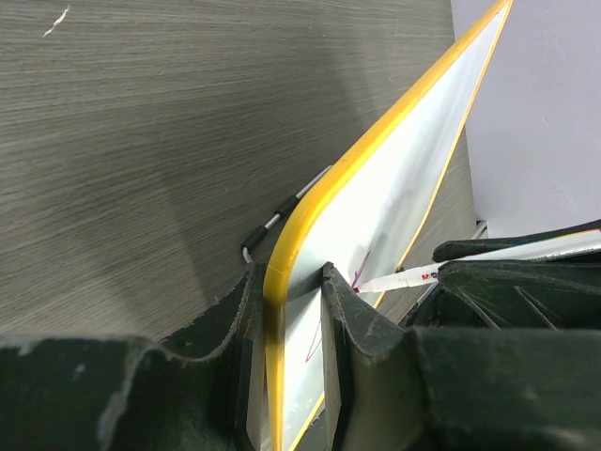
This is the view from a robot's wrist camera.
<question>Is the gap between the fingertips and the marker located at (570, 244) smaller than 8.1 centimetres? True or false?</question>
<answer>false</answer>
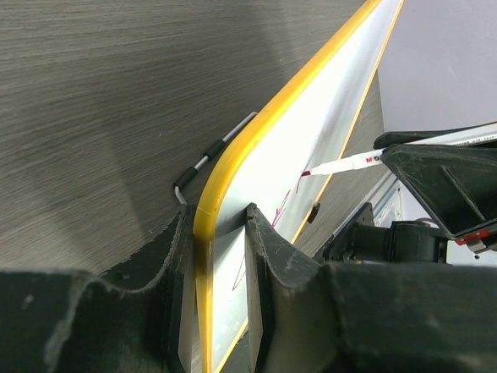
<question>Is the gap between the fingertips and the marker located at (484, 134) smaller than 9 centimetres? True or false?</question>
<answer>false</answer>
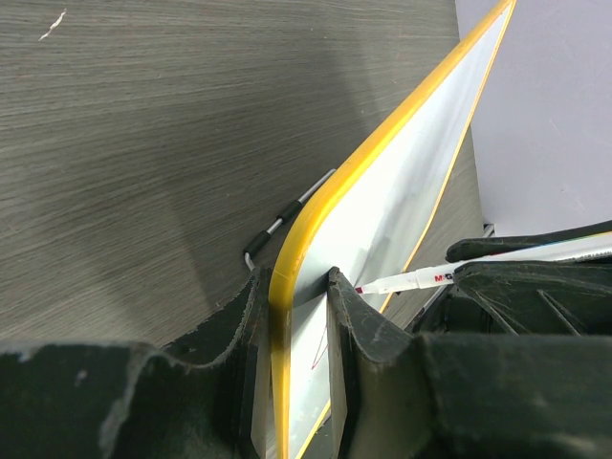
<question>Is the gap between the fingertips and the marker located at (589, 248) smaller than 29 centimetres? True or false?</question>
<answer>true</answer>
